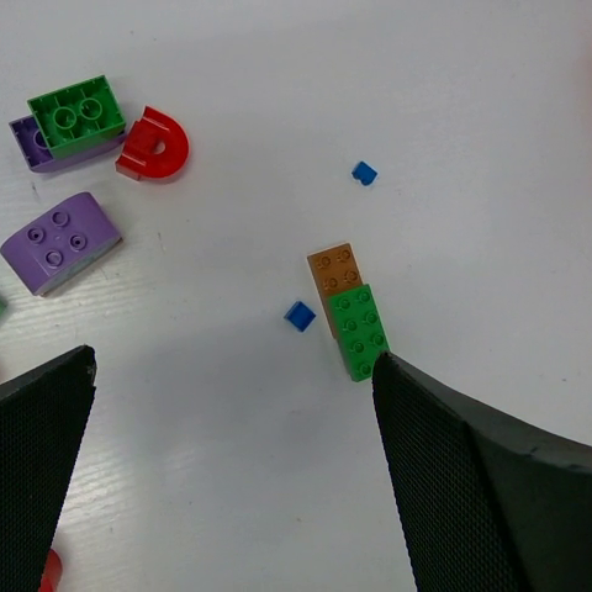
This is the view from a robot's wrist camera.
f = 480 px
Q: How wide should I open the fingers to get around the green brick seen at <78, 116>?
A: 0.048 metres.
Q: If you measured straight from the small blue brick seen at <300, 315> to the green brick seen at <78, 116> with a ruler, what would you get?
A: 0.192 metres.
Q: whats closer to the camera the small blue brick seen at <300, 315> or the green brick seen at <78, 116>
A: The green brick.
Q: What's the camera's distance to the purple brick seen at <73, 234>?
A: 0.269 metres.
